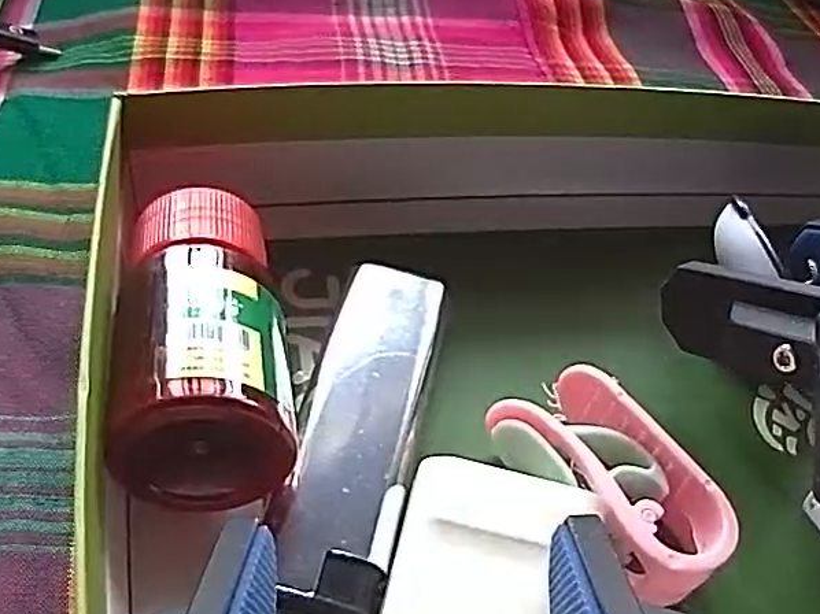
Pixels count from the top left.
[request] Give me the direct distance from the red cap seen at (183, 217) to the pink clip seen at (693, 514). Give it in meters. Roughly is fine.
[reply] Approximately 0.11 meters.
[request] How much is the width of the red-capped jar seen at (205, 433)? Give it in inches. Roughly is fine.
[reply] Roughly 1 inch.
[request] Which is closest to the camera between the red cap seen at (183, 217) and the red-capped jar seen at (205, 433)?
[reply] That's the red-capped jar.
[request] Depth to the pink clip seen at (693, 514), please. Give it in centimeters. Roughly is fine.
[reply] It's 15 centimeters away.
